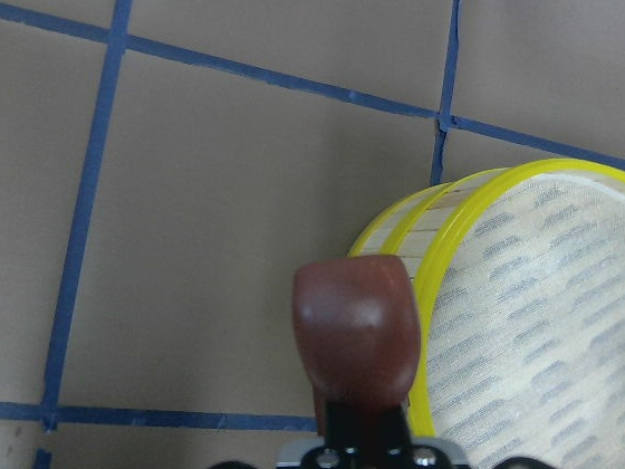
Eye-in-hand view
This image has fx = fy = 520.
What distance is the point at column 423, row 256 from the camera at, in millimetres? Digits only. 263
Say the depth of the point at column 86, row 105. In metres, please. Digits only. 0.327
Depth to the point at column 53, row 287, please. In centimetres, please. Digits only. 31.8
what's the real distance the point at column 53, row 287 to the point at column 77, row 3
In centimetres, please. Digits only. 17.9
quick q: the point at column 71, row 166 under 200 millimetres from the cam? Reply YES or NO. NO
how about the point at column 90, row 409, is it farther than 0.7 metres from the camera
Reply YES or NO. NO
